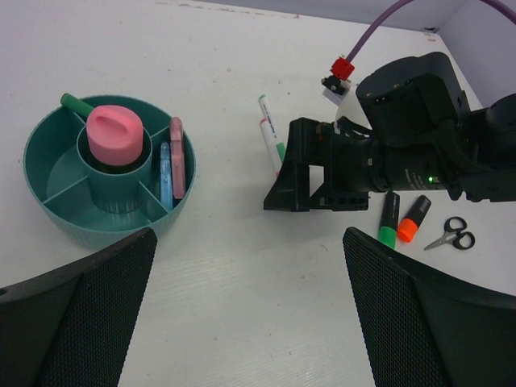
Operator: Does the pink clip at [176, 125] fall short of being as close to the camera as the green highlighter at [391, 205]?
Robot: No.
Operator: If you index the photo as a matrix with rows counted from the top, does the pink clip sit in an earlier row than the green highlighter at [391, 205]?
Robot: Yes.
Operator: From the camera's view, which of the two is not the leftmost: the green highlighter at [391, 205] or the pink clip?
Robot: The green highlighter.
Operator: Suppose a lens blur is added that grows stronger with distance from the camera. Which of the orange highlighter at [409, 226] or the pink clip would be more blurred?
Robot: The orange highlighter.
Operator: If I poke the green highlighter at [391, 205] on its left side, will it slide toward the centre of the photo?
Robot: No.
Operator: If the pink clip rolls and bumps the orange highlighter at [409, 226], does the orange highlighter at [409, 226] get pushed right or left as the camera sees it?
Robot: Right.
